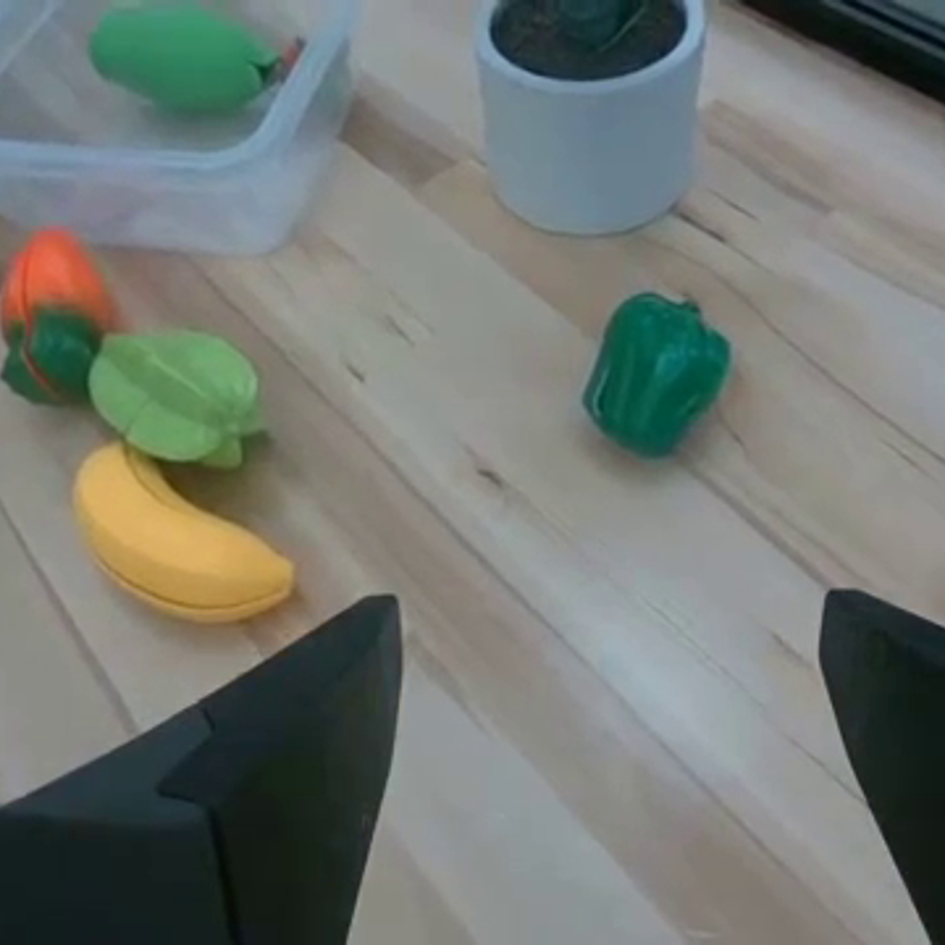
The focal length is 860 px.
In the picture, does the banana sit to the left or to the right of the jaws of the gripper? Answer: Left.
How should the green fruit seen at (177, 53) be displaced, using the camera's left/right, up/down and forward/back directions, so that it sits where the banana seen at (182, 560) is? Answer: 5.9 cm right, 23.2 cm down, 13.4 cm back.
